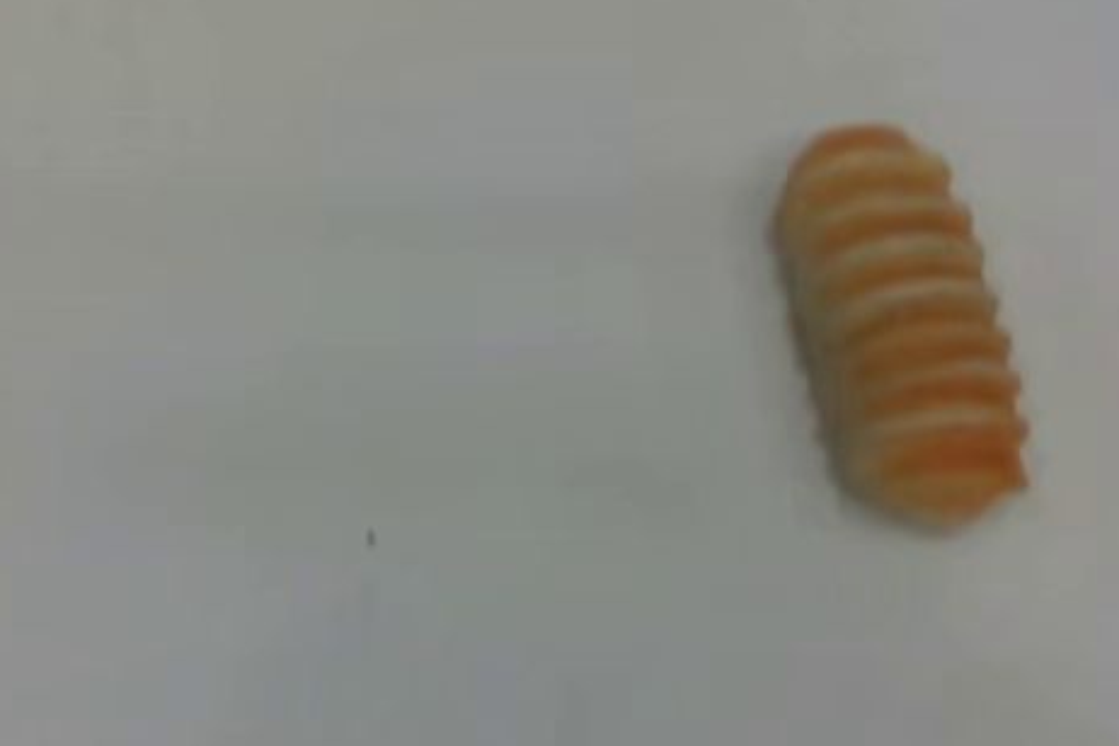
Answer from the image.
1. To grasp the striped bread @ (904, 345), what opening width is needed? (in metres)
0.064 m
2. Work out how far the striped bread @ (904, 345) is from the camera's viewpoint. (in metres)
0.485 m
